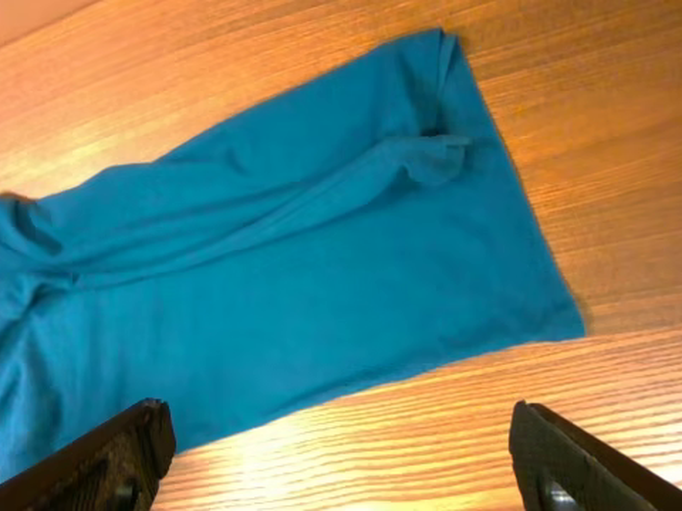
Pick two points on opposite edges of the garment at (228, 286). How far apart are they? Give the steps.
Actual size ≈ 30.6 cm
Edge pixels: (187, 142), (267, 421)
Size in pixels = √((267 − 187)² + (421 − 142)²) = 290 px
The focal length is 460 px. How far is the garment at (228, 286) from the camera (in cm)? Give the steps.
Distance from the camera = focal length × actual size ÷ size in pixels = 460 × 30.6 ÷ 290 = 48.5 cm
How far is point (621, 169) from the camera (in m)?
0.401
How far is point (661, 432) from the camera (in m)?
0.381
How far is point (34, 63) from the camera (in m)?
0.564
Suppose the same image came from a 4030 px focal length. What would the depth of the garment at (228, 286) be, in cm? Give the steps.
Distance from the camera = focal length × actual size ÷ size in pixels = 4030 × 30.6 ÷ 290 = 425.2 cm
